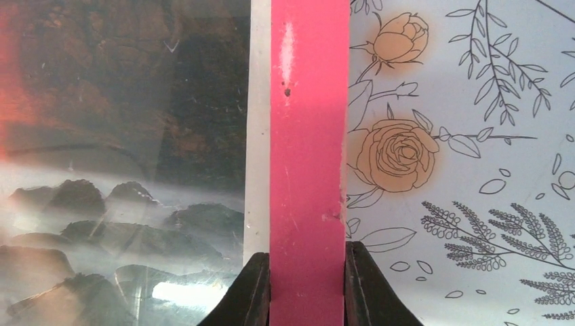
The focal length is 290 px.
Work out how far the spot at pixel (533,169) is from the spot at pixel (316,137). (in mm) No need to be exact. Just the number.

77

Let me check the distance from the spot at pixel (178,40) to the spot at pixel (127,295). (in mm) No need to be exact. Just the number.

98

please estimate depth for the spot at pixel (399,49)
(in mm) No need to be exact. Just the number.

100

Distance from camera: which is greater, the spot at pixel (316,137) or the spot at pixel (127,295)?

spot at pixel (127,295)

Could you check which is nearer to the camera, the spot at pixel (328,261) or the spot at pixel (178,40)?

spot at pixel (328,261)

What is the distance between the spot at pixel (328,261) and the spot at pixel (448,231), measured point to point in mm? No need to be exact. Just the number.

50

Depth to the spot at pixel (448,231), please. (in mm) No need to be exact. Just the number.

102

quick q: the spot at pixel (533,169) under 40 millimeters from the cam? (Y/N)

N

